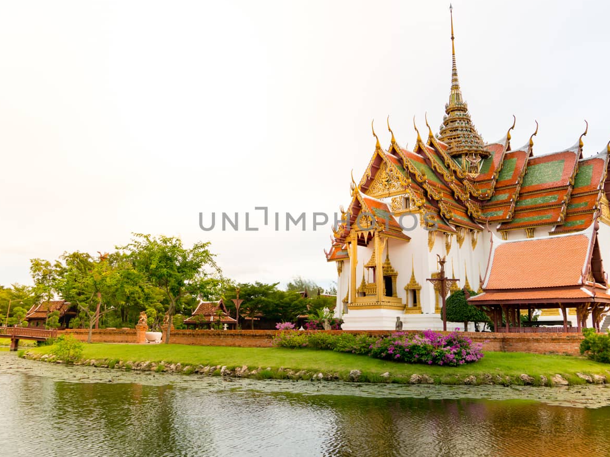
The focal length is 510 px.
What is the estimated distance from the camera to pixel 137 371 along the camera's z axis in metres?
19.9

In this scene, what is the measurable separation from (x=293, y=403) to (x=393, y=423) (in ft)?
10.5

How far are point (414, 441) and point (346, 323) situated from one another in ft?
50.3

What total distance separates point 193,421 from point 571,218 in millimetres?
23525

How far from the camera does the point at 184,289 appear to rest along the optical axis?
96.6 feet

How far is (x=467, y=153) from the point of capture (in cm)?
3133

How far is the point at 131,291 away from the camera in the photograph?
106 ft

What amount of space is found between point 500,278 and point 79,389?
1603cm

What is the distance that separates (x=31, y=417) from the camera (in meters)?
10.1

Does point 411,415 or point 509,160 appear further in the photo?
point 509,160

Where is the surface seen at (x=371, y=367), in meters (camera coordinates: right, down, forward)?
(2.12, 4.38, 16.12)

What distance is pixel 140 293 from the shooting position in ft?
109

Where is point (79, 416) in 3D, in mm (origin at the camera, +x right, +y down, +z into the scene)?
(-4404, 3669, 10151)

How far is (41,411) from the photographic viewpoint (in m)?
10.7

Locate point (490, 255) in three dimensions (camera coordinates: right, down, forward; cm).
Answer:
(828, 121, 2262)

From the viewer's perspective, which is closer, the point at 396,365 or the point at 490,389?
the point at 490,389

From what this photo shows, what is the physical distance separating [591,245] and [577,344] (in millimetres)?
5043

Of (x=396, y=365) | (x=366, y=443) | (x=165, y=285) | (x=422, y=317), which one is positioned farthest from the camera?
(x=165, y=285)

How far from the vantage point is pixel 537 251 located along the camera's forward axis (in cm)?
2165

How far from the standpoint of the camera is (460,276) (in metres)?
25.8

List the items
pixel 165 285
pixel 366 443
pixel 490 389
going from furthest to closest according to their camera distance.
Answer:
pixel 165 285, pixel 490 389, pixel 366 443

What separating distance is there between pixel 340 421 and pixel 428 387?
569 cm

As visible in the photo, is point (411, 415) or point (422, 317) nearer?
point (411, 415)
